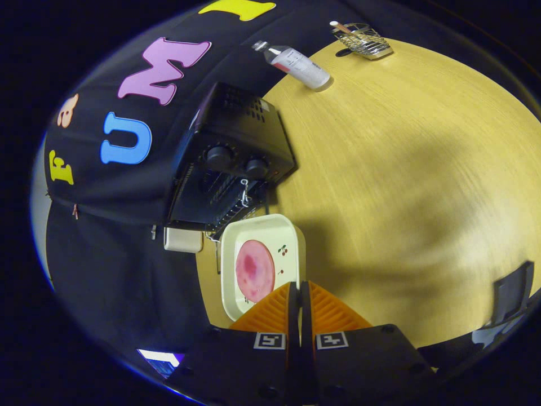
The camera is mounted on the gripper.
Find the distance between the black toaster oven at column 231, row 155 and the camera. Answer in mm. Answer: 252 millimetres.
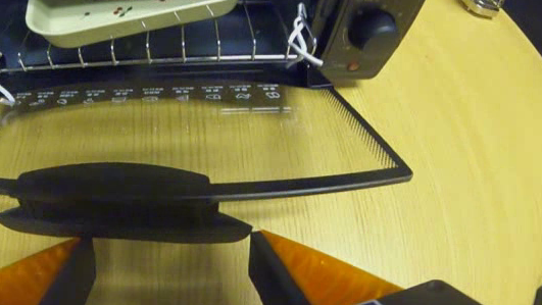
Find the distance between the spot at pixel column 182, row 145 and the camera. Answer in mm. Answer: 238 millimetres.
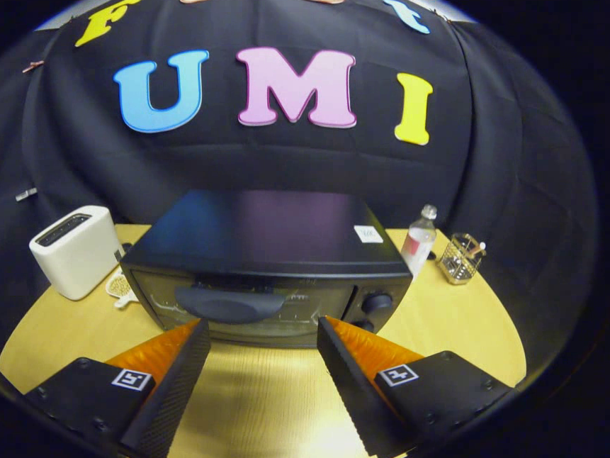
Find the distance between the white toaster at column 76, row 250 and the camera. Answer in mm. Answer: 297 millimetres.
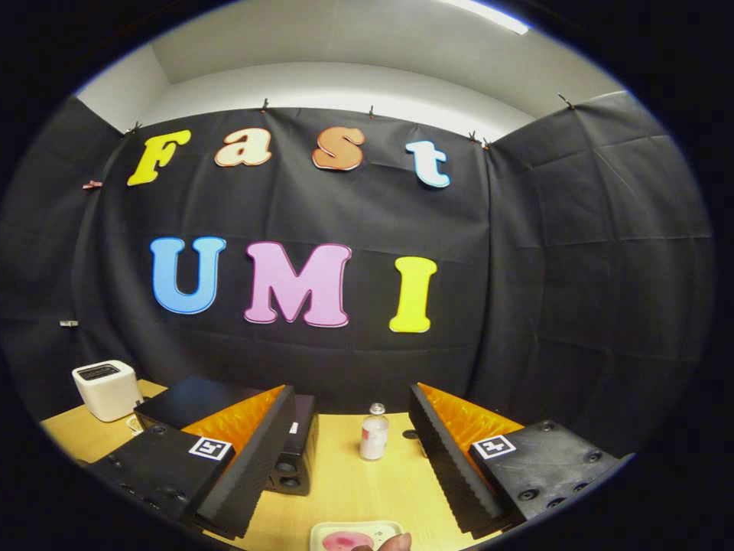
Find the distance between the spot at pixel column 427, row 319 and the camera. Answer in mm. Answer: 887 millimetres.
